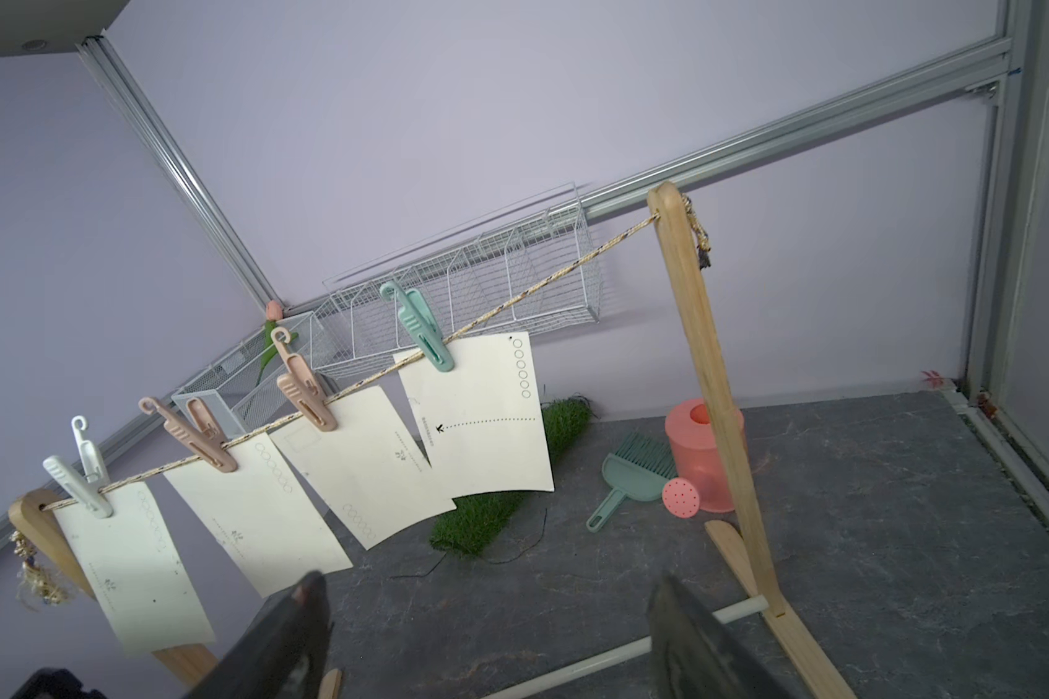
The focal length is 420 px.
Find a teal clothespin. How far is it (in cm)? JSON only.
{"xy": [416, 316], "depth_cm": 27.2}
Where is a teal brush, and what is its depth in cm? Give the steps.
Position in the image: (639, 470)
Edges: (604, 462), (643, 501)
Apparent span = sqrt((643 - 604)^2 + (501 - 462)^2) = 55 px
Physical span ≈ 9.2 cm
Depth = focal length * physical span / apparent span = 420 * 9.2 / 55 = 70.3 cm
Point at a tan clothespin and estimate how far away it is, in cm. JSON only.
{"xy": [301, 388], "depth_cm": 28.6}
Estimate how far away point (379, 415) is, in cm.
31.7
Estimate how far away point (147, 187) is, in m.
0.82
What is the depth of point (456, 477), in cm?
35.4
